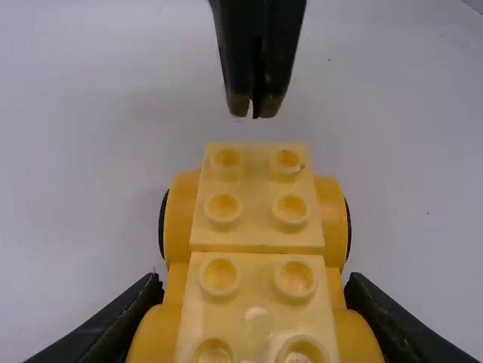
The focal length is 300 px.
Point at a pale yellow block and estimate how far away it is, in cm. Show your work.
Location: (250, 304)
Edges: (183, 307), (331, 307)
Span in the image = 331 − 183 = 148 px
Actual span ≈ 3.1 cm
Distance = focal length × actual span ÷ span in the image = 300 × 3.1 ÷ 148 = 6.3 cm
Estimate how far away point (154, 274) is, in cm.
9.0
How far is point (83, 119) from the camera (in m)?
0.163
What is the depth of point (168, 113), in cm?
16.8
